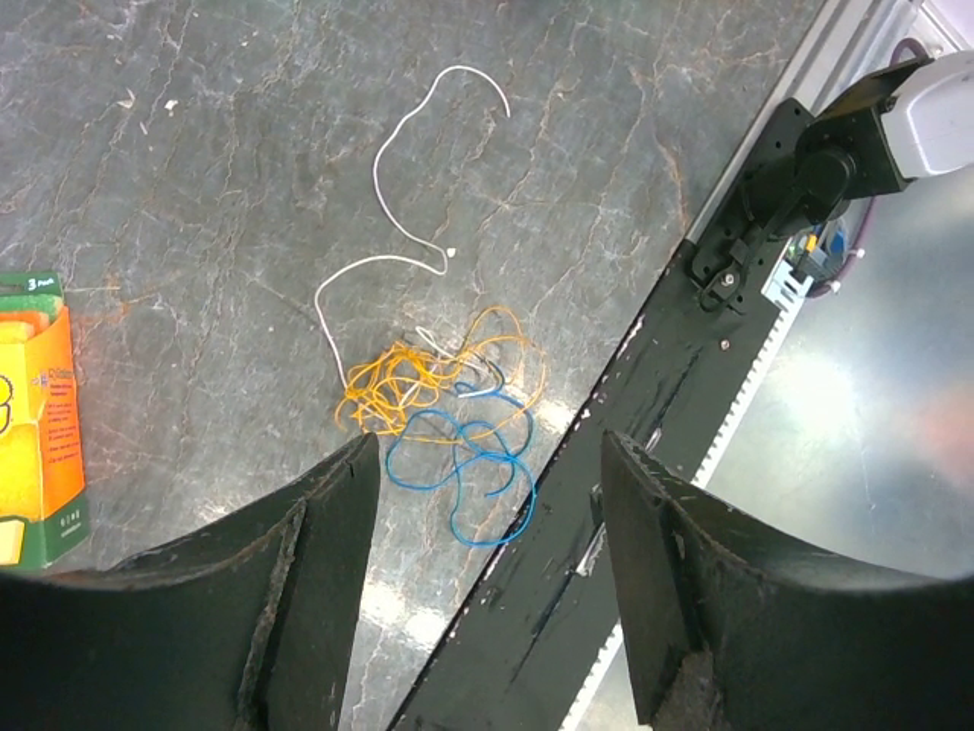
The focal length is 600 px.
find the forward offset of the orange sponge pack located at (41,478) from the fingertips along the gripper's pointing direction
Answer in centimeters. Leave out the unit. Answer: 6.9
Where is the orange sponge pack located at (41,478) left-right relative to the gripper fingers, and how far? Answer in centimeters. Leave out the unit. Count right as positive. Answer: -22.7
